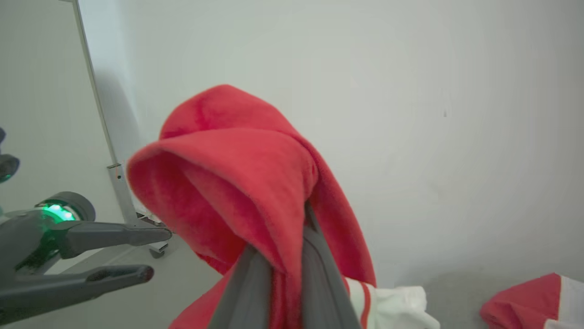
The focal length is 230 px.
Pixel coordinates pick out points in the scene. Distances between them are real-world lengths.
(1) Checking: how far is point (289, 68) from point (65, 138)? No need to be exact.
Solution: 60 cm
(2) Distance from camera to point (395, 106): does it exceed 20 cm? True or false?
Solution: true
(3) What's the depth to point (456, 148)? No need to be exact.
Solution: 40 cm
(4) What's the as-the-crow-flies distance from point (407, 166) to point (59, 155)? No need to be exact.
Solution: 84 cm
